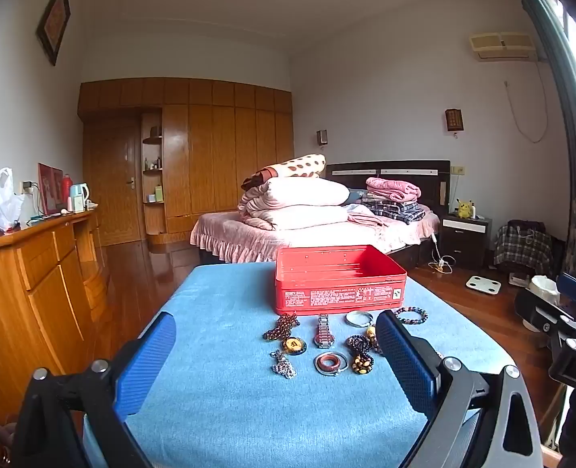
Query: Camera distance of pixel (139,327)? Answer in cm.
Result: 122.1 cm.
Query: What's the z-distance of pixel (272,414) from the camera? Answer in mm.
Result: 210 mm.
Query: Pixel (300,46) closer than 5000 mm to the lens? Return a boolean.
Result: True
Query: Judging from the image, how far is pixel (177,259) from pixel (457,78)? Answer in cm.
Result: 388.4 cm.
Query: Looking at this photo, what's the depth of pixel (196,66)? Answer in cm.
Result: 307.8 cm.
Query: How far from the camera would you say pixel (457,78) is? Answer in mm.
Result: 1855 mm.
